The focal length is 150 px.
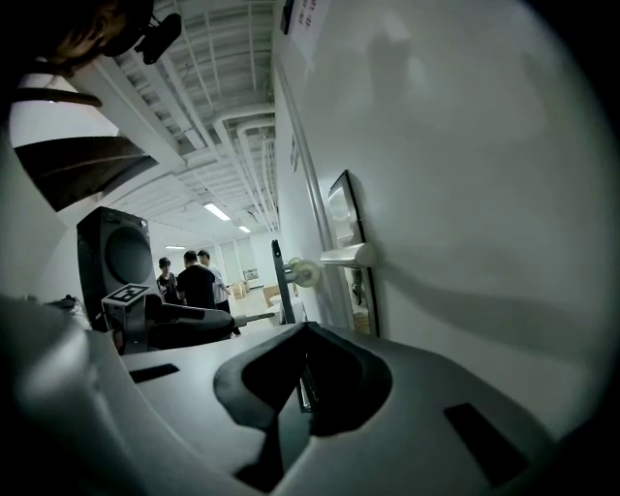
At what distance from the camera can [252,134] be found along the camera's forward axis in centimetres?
114.6

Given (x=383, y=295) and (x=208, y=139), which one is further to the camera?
(x=208, y=139)

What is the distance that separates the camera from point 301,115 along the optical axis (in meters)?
0.316

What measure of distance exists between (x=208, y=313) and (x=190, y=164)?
6.591 feet

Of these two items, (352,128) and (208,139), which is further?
(208,139)

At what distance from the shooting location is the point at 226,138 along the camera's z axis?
1.033m

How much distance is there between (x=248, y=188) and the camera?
211.9cm

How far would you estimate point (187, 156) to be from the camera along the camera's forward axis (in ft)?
3.814

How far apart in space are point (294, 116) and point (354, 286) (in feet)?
1.702

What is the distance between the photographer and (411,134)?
0.092 metres

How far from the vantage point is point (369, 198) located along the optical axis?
0.583 feet

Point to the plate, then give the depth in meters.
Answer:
(344,224), 0.239 meters

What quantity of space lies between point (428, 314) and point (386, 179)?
5.87 inches

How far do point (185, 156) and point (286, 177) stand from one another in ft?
4.192

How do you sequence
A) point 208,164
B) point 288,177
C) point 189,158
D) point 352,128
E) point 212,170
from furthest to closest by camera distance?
point 212,170
point 208,164
point 189,158
point 288,177
point 352,128

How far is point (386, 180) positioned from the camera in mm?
141

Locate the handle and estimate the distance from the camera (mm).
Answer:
(344, 256), 135 mm

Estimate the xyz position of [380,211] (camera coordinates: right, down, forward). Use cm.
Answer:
(8.6, -4.8, 16.5)

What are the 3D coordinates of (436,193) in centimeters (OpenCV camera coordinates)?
(10.1, -4.6, 9.1)
